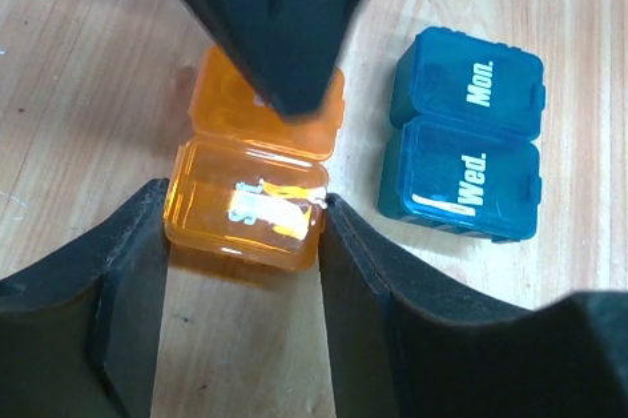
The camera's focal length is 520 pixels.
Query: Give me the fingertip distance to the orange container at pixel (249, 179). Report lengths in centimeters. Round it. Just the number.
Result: 2
